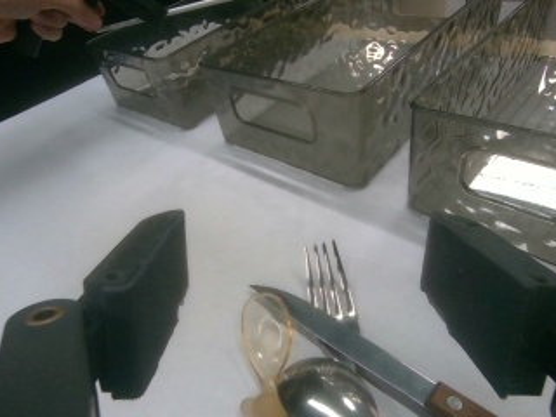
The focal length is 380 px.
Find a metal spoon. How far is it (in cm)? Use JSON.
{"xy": [320, 395], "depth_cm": 16.8}
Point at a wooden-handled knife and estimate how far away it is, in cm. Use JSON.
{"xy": [355, 343], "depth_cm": 18.3}
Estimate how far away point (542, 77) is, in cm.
34.3
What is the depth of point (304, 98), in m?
0.247
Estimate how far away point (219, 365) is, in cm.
19.5
